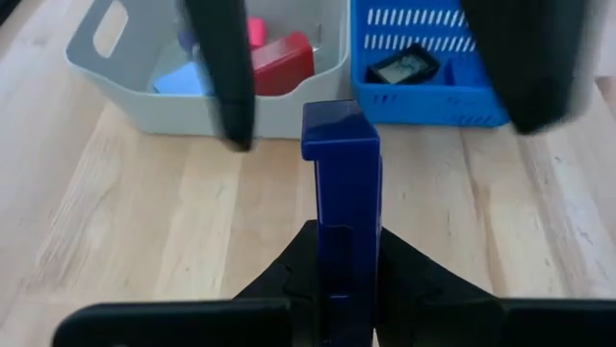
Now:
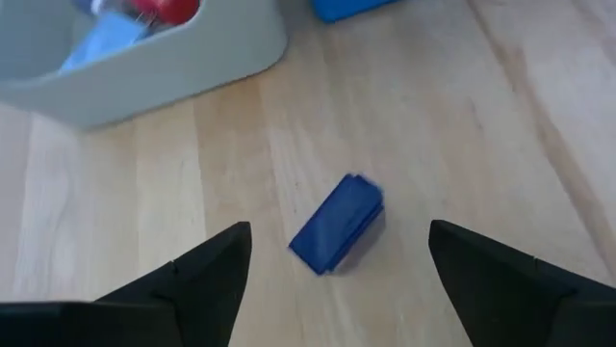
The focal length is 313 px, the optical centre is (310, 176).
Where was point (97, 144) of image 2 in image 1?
[153, 148]
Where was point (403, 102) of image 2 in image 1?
[401, 199]
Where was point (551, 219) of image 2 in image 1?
hidden
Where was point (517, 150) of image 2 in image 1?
[469, 259]
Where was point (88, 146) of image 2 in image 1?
[145, 146]
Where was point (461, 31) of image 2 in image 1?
[453, 163]
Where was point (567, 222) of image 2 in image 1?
hidden
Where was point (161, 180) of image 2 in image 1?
[201, 195]
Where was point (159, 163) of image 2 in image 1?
[203, 181]
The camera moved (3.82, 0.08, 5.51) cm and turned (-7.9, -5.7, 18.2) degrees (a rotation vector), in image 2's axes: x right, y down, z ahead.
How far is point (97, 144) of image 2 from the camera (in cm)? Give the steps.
Match in image 1: (153, 148)
Lens distortion: small
With the camera's turn undone = (153, 148) rotated by (7.9, 5.7, -18.2) degrees = (181, 151)
Shift in x = 181 - 97 = 84 px
Pixels from centre = 181 - 310 = -129 px
Depth = (focal length × move right - pixels from centre × move ahead) / shift = (313 × 3.82 - (-129) × 5.51) / 84 = (1195.66 - (-710.79)) / 84 = 1906.45 / 84 = 22.7 cm
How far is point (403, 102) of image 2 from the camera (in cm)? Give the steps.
Match in image 1: (401, 199)
Lens distortion: small
With the camera's turn undone = (401, 199) rotated by (7.9, 5.7, -18.2) degrees = (432, 121)
Shift in x = 432 - 403 = 29 px
Pixels from centre = 432 - 310 = 122 px
Depth = (focal length × move right - pixels from centre × move ahead) / shift = (313 × 3.82 - 122 × 5.51) / 29 = (1195.66 - 672.22) / 29 = 523.44 / 29 = 18.0 cm
